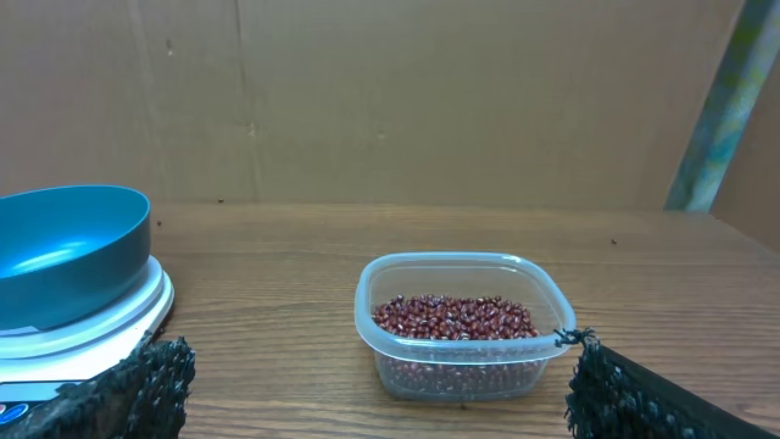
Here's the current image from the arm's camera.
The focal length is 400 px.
[INFO] the blue bowl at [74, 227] lateral offset relative to the gripper: left 0.316m
[INFO] required lateral move for the scale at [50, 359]: left
[INFO] the scale axial distance ahead of gripper: 0.152m
